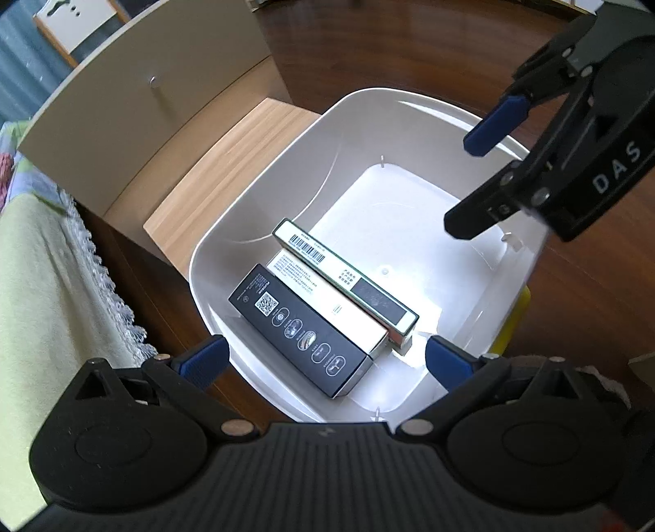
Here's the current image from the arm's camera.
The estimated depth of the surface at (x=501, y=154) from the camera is 9.1 inches.
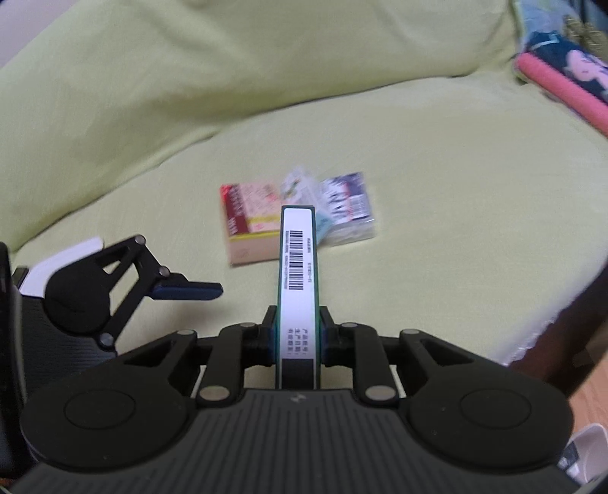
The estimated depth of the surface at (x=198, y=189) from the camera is 17.1 inches.
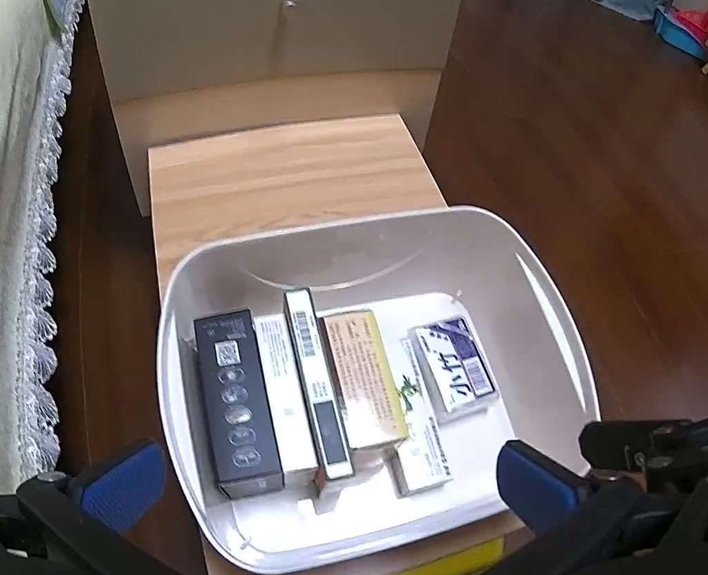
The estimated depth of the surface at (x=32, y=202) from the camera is 21.3 inches.
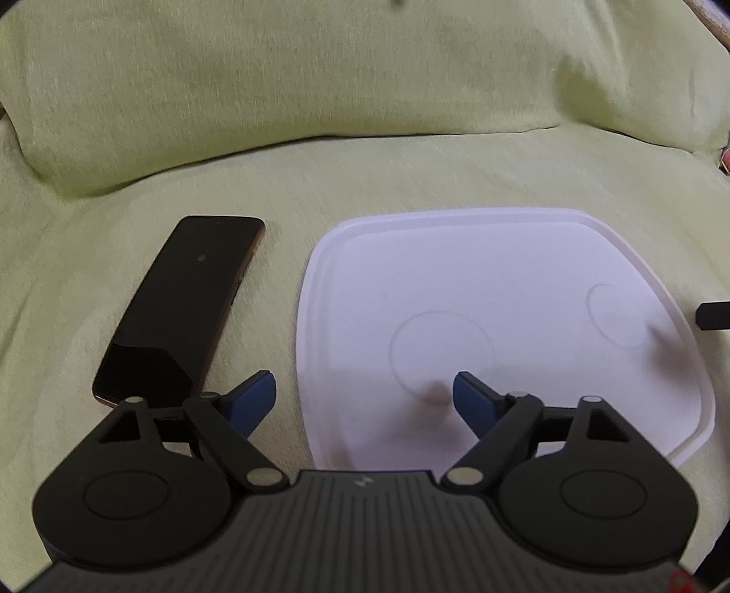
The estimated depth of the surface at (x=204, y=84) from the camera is 10.1 inches.
